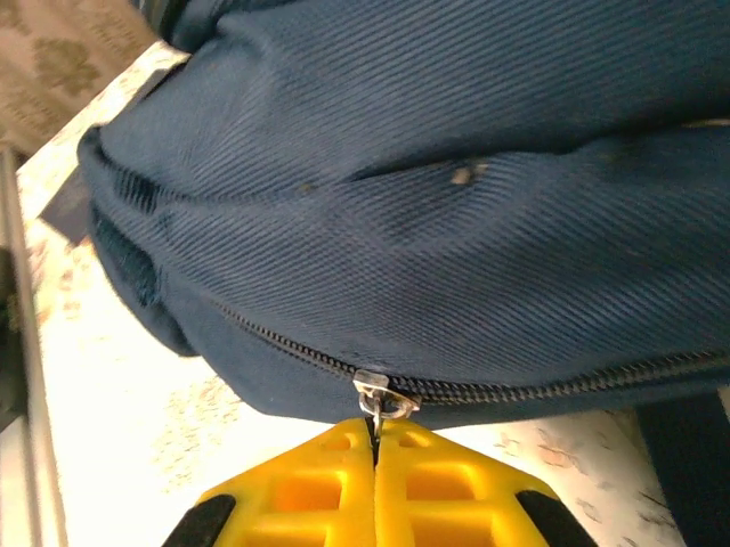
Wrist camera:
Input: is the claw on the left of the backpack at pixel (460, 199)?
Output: Yes.
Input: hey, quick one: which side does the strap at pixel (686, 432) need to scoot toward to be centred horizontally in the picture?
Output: Left.
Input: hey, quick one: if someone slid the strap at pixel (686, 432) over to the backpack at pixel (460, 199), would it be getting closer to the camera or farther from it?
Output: Closer.
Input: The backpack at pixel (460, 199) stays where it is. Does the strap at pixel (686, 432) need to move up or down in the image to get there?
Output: Up.
